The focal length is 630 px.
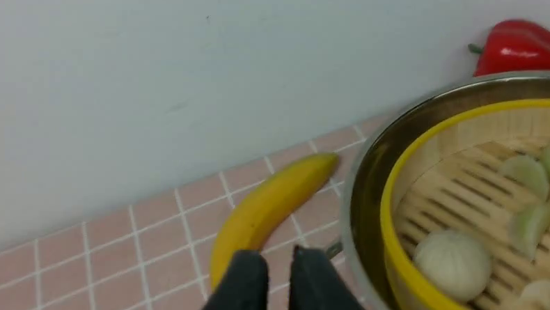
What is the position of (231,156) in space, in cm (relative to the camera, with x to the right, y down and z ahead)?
(-4.3, 0.1, 62.0)

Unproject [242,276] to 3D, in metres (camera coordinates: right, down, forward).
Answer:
(-0.005, 0.020, 0.102)

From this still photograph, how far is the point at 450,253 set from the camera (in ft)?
1.349

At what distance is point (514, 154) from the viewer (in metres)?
0.510

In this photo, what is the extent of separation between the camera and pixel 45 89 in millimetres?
518

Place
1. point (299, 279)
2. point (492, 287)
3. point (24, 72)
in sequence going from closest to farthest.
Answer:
point (299, 279) < point (492, 287) < point (24, 72)

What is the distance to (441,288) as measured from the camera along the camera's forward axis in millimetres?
415

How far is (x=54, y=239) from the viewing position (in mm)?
606

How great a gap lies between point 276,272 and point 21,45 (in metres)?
0.275

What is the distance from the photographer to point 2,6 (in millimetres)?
463

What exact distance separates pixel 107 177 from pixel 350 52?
257 mm

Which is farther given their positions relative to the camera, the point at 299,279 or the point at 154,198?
the point at 154,198

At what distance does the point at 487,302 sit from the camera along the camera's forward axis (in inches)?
16.97

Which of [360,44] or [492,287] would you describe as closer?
[492,287]

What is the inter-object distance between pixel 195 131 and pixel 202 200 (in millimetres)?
68

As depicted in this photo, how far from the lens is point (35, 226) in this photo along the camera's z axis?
61.4 cm

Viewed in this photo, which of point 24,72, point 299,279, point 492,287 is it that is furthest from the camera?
point 24,72

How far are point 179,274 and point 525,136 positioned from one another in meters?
0.313

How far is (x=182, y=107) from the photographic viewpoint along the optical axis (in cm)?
56.5

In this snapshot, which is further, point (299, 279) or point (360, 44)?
point (360, 44)

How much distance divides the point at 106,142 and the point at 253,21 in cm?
17.4

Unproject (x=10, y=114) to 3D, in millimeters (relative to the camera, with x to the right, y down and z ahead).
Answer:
(-223, -34, 525)
